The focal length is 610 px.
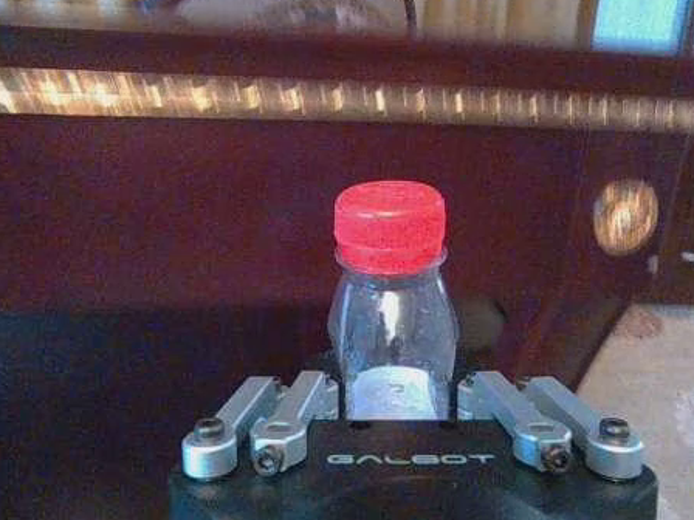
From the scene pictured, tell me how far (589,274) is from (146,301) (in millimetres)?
268

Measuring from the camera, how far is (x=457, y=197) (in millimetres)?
344

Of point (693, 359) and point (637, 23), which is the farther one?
point (637, 23)

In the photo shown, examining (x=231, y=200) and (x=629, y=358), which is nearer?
(x=231, y=200)

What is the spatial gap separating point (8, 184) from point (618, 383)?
1.49 meters

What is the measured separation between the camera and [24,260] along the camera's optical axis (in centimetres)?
31.5

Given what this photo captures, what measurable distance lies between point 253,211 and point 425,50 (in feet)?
0.40

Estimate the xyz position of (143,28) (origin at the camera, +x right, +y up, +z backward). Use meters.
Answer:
(-0.096, 0.110, -0.283)

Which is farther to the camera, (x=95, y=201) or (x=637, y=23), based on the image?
(x=637, y=23)

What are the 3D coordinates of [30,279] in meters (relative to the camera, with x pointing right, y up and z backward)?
(-0.166, -0.010, -0.320)

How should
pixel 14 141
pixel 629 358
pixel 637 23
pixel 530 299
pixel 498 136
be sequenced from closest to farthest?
pixel 14 141, pixel 498 136, pixel 530 299, pixel 629 358, pixel 637 23

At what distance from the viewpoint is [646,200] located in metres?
0.36

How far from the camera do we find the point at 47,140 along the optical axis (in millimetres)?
288

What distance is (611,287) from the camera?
0.39m

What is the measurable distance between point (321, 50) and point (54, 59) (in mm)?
124

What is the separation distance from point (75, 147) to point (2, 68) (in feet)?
0.15

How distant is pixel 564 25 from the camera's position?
7.978 feet

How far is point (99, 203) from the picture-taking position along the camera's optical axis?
12.10 inches

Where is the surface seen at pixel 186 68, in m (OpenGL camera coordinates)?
(-0.077, 0.092, -0.287)

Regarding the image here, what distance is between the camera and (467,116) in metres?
0.32

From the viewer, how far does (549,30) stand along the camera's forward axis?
2.42 metres

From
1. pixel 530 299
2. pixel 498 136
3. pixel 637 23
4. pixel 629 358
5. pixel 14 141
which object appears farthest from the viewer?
pixel 637 23

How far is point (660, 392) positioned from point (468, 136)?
53.87 inches
